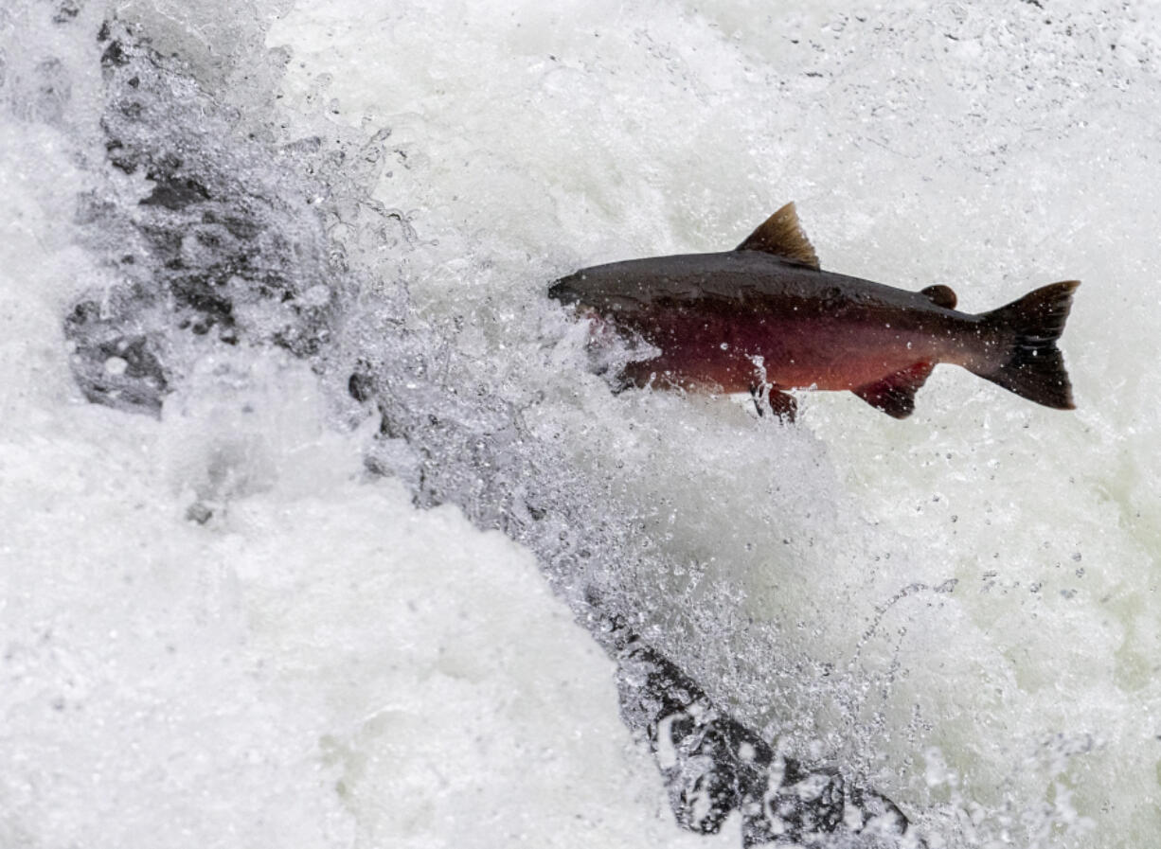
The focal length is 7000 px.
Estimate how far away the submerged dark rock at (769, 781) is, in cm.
800.8
